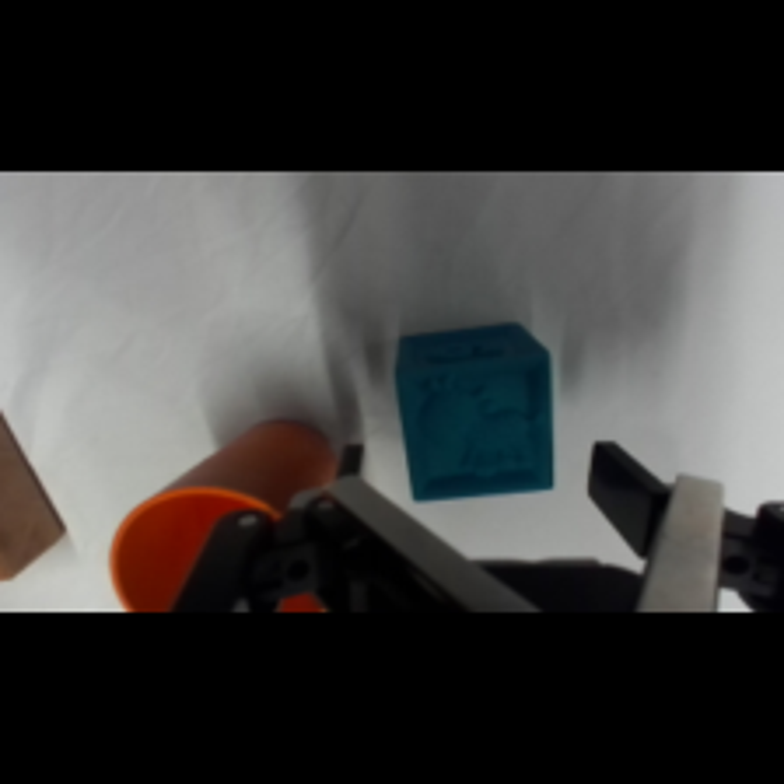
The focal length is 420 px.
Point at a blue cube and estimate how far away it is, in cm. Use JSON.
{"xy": [474, 404], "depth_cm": 15.1}
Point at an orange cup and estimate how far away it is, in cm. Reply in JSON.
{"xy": [155, 547], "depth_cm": 16.3}
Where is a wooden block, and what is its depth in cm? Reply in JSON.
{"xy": [29, 523], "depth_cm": 21.9}
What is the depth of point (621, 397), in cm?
19.4
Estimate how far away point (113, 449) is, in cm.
21.9
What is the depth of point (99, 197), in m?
0.182
